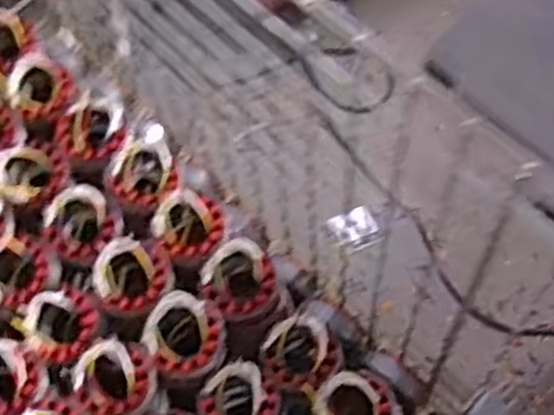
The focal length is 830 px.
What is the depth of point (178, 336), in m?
0.872
